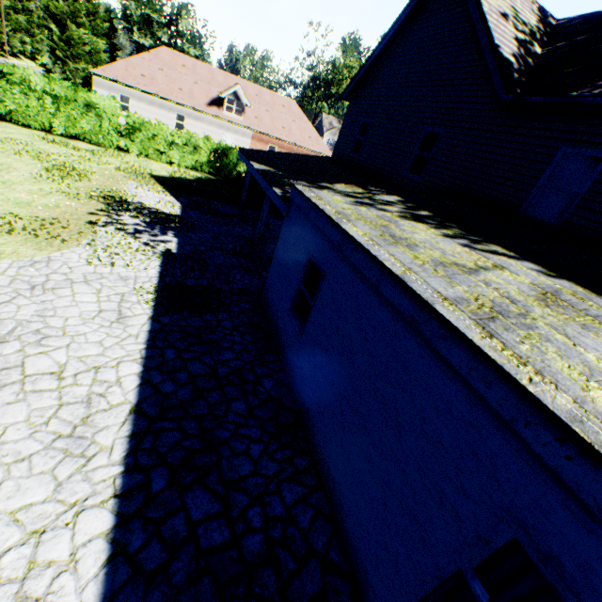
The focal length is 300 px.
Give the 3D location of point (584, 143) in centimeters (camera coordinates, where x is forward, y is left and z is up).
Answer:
(631, -595, 330)

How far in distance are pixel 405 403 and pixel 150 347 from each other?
4981 millimetres

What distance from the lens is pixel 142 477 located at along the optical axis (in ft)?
13.2

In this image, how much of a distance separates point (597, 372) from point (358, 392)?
2474 mm

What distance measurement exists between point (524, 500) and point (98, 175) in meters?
17.9

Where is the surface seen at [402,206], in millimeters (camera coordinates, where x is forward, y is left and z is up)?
(6582, -2211, 2067)

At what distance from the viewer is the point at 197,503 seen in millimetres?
3975

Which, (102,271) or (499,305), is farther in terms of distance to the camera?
(102,271)

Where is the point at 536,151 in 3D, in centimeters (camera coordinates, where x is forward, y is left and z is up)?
(716, -560, 354)

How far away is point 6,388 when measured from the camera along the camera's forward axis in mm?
4473

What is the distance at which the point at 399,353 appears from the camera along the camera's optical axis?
140 inches

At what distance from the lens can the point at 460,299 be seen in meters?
3.19

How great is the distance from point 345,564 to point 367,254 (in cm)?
413

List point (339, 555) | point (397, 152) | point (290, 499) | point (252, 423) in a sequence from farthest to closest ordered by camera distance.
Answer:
point (397, 152) → point (252, 423) → point (290, 499) → point (339, 555)

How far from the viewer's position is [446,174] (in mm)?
9531

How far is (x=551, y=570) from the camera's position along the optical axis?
203 centimetres

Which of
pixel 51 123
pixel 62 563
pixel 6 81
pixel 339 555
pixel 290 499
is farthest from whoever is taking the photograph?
pixel 51 123

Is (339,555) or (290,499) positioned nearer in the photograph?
(339,555)

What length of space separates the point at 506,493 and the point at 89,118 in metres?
24.2

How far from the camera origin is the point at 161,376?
5.52 meters

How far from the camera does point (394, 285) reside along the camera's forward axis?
12.1ft

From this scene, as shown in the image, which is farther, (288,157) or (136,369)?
(288,157)

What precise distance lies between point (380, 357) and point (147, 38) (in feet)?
162
